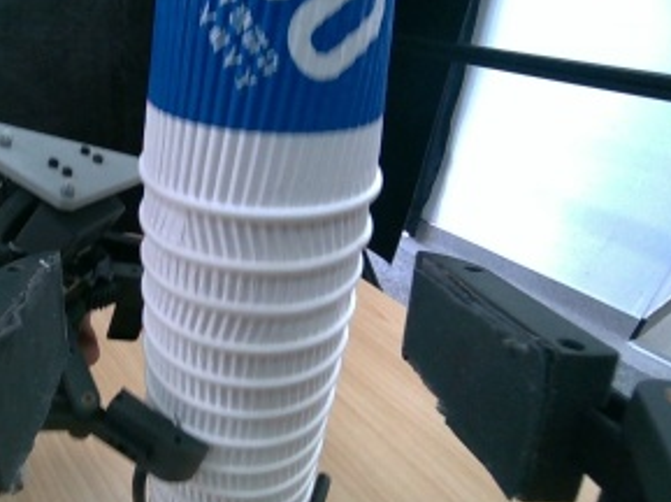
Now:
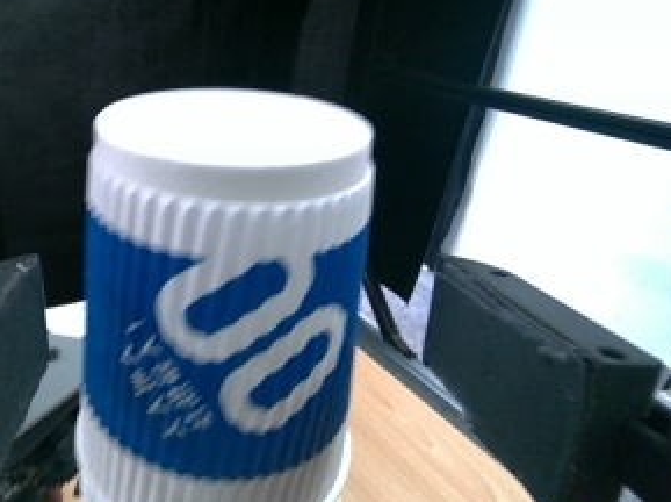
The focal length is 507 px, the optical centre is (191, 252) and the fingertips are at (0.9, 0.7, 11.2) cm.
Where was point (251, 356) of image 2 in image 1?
out of view
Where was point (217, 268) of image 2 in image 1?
out of view
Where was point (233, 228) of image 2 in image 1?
out of view
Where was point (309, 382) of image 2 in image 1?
[359, 37]
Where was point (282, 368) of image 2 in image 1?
[338, 11]
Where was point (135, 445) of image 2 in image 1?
[208, 114]
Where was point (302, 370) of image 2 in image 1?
[354, 19]
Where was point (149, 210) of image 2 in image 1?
out of view
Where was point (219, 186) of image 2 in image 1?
out of view
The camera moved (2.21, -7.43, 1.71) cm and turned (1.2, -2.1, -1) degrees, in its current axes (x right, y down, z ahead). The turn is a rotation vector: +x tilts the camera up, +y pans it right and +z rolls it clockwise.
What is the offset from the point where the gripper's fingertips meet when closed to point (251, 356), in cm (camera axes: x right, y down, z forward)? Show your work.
In image 1: out of view, so can't triangulate
Depth by eye: about 10.2 cm
Right of the camera = (x - centre x) * depth / focal length = (251 - 191) * 10.2 / 507 = 1.2 cm
Down from the camera = (y - centre y) * depth / focal length = (356 - 252) * 10.2 / 507 = 2.1 cm
From the fingertips = (right, down, depth) - fingertips = (1.2, 2.1, 10.2) - (0.9, 0.7, 11.2) = (0.3, 1.4, -1.0) cm
Between the fingers? maybe
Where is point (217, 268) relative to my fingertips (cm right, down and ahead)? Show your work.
In image 1: out of view, so can't triangulate
Depth by eye: about 9.7 cm
Right of the camera = (x - centre x) * depth / focal length = (217 - 191) * 9.7 / 507 = 0.5 cm
Down from the camera = (y - centre y) * depth / focal length = (268 - 252) * 9.7 / 507 = 0.3 cm
From the fingertips = (right, down, depth) - fingertips = (0.5, 0.3, 9.7) - (0.9, 0.7, 11.2) = (-0.4, -0.4, -1.5) cm
Between the fingers? yes
